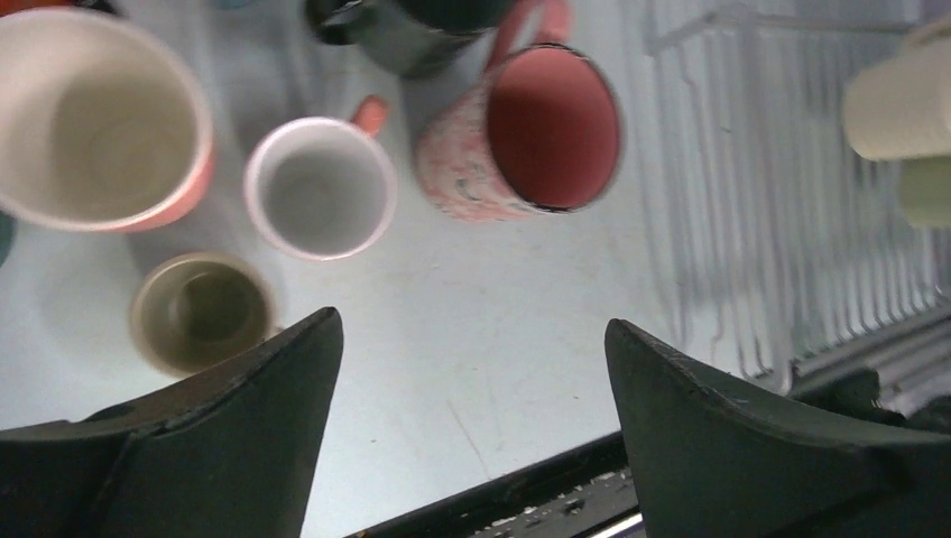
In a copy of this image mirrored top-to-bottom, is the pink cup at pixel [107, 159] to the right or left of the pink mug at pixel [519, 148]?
Left.
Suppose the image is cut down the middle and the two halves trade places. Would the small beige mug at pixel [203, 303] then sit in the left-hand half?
No.
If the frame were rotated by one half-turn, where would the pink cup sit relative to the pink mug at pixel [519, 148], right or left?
Right.
